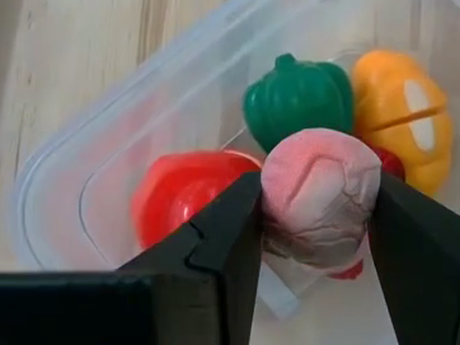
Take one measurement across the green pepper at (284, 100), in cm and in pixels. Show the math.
True size ~ 4.6 cm
Edges: (243, 111), (350, 85)
Size in pixels = sqrt((350 - 243)**2 + (111 - 85)**2) = 110 px
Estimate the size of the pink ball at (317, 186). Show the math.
True size ~ 3.0 cm
Edges: (295, 259), (335, 131)
Size in pixels = sqrt((335 - 295)**2 + (259 - 131)**2) = 134 px
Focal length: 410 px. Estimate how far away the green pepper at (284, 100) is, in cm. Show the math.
Distance from the camera = focal length * true size / size in pixels = 410 * 4.6 / 110 = 17.1 cm
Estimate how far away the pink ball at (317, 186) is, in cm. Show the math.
Distance from the camera = focal length * true size / size in pixels = 410 * 3.0 / 134 = 9.2 cm
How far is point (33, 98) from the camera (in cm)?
19.8
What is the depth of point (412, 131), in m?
0.173
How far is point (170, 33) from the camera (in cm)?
20.7
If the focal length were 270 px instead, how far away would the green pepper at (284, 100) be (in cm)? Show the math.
Distance from the camera = focal length * true size / size in pixels = 270 * 4.6 / 110 = 11.3 cm
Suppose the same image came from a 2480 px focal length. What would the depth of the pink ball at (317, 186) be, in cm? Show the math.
Distance from the camera = focal length * true size / size in pixels = 2480 * 3.0 / 134 = 55.5 cm
